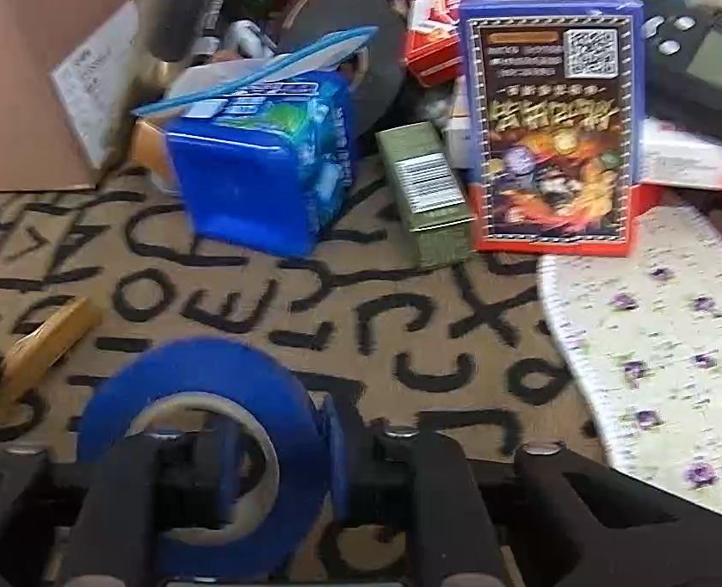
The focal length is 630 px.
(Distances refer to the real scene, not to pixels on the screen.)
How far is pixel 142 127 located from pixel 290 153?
0.269 ft

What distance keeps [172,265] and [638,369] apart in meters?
0.181

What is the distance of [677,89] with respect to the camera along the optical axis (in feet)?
0.656

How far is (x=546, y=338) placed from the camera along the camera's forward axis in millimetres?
211

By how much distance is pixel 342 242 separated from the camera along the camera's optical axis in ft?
0.834

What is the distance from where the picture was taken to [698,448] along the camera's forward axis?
16.9cm

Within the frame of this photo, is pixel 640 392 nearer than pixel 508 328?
Yes

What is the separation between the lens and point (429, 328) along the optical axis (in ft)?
0.726

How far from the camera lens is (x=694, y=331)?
0.649ft

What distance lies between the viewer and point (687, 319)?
0.202 metres

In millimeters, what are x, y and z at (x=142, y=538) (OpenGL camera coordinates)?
(-24, -28, -66)

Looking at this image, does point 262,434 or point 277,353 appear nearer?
point 262,434

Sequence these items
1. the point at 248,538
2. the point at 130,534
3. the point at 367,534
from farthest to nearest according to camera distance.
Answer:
the point at 367,534 > the point at 248,538 > the point at 130,534

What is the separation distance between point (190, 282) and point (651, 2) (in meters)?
0.217

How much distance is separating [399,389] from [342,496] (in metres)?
0.112

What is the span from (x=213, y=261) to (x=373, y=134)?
0.297 ft

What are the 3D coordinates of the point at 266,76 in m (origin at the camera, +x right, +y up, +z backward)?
(-0.035, 0.082, -0.232)

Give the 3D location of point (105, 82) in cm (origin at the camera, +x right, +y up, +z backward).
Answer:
(-12.5, 10.4, -28.9)

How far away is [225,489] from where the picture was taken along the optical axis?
0.304 feet

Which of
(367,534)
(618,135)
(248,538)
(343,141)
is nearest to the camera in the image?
(248,538)

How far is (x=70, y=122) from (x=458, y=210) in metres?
0.180

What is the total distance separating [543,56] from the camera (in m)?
0.191

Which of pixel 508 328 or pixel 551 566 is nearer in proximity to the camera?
pixel 551 566
